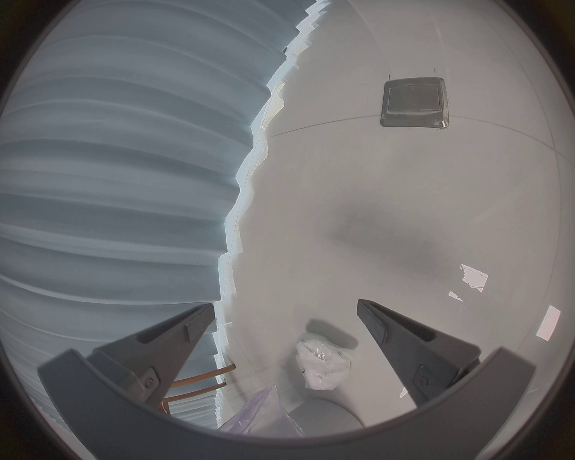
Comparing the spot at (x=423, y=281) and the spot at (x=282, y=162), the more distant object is the spot at (x=282, y=162).
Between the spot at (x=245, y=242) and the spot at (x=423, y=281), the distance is 49.8 cm.
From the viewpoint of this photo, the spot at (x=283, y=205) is 39.7 cm away.
